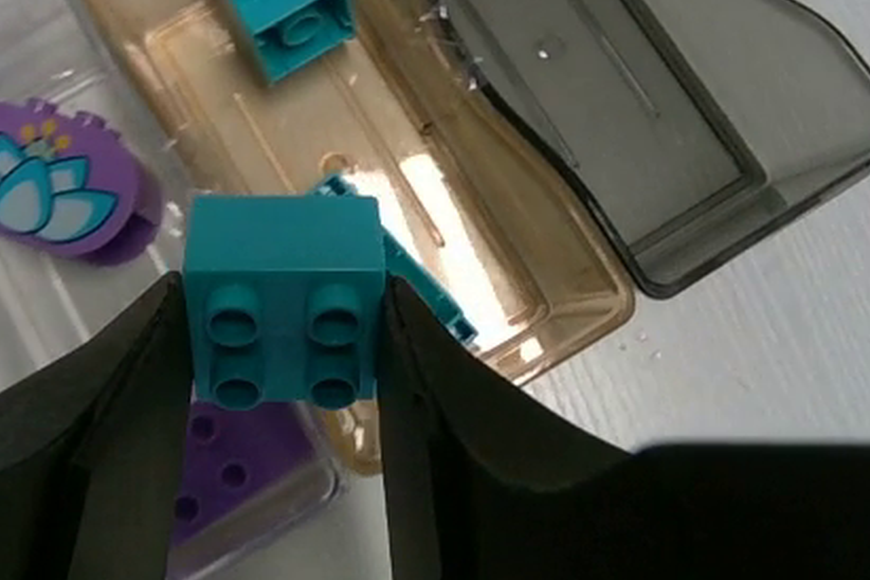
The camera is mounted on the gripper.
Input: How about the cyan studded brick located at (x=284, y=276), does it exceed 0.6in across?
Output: Yes.
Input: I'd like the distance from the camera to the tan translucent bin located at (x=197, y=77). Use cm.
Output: ~28cm.
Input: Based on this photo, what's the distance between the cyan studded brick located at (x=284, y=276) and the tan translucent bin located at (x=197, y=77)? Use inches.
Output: ~7in.
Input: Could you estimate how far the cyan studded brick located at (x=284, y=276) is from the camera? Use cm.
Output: ~13cm.
